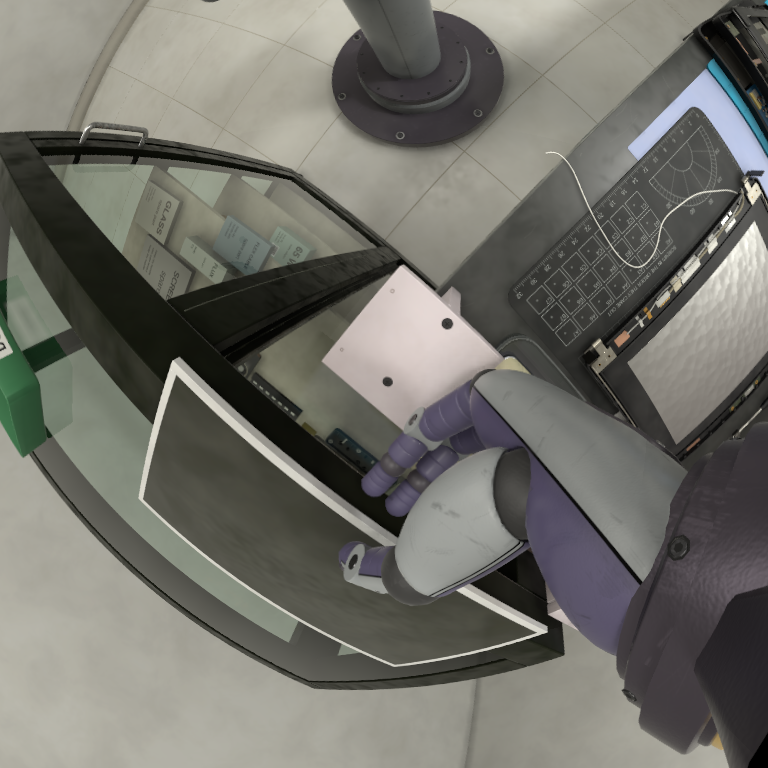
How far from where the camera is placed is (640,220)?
23.9 cm

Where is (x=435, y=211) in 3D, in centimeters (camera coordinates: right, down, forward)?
(15.9, -53.3, 94.1)

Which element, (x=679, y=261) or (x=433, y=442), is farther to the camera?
(x=679, y=261)

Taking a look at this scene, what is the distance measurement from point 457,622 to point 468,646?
5.5 cm

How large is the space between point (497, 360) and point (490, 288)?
11.1 cm

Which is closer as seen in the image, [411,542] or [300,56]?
[411,542]

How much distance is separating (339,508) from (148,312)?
186 mm

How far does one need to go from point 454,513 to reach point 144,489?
0.276m

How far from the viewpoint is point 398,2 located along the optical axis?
0.323 meters

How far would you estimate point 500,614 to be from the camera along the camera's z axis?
0.618 feet

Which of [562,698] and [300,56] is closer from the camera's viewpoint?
[300,56]

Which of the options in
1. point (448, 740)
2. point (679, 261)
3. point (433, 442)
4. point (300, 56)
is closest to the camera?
point (433, 442)

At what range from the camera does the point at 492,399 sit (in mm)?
106

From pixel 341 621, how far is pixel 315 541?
12.3 centimetres

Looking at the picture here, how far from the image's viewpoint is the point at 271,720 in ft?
2.304

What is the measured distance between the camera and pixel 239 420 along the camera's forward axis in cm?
16.1

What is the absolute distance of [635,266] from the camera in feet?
0.850

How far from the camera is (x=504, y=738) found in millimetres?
859

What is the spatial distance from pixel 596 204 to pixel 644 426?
26.3cm

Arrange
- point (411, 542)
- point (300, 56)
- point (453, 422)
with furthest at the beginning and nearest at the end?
point (300, 56) > point (453, 422) > point (411, 542)

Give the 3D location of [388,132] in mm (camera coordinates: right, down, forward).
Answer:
(14, -757, 819)

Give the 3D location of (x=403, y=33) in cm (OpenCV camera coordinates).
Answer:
(4.1, -73.4, 43.0)

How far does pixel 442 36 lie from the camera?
0.572 metres
